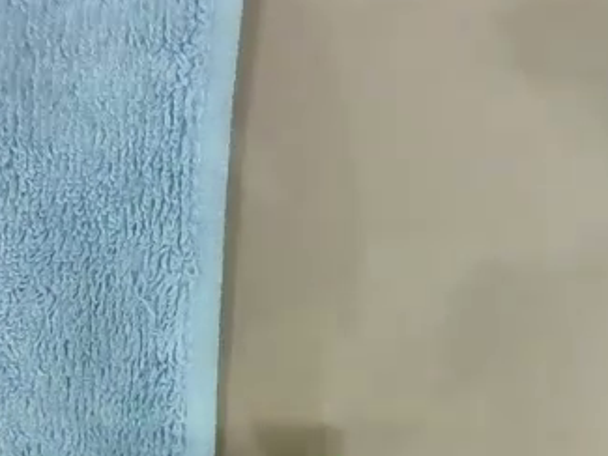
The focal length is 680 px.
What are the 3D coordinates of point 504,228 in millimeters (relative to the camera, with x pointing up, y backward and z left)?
(1, -150, -45)

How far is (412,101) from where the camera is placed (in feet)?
0.457

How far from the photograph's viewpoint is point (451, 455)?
159 mm

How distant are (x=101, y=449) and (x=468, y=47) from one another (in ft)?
0.386

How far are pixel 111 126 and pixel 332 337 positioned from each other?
0.064m

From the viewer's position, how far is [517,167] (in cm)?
14.8

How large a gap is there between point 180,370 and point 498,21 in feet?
0.334

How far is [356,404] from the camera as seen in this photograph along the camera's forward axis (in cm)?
15.0

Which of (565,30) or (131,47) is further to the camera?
(565,30)

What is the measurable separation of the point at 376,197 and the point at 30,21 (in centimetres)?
7.7

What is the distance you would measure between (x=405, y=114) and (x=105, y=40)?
0.201 ft

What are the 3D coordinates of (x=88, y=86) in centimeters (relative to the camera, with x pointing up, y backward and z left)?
(2.8, -12.4, 4.0)

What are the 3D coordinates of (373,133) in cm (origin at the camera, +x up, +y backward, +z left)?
(1.9, -13.9, -1.4)

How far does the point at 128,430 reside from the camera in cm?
13.9

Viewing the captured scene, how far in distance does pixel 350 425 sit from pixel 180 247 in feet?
0.186

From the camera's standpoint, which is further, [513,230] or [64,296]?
[513,230]

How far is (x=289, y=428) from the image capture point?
14.7cm

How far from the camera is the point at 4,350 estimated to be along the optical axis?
5.05 inches

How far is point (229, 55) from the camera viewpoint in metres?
0.129

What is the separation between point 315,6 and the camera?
0.131 metres
